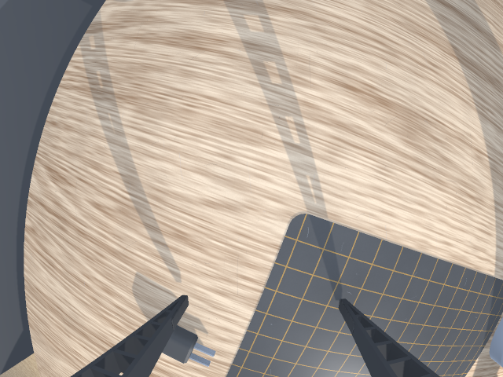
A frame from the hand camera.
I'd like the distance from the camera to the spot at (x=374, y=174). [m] 0.15 m
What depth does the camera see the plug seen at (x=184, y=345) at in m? 0.14 m
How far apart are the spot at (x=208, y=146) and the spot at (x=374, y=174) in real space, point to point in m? 0.12 m
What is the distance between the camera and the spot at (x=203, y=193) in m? 0.16 m
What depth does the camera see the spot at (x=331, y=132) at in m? 0.15 m
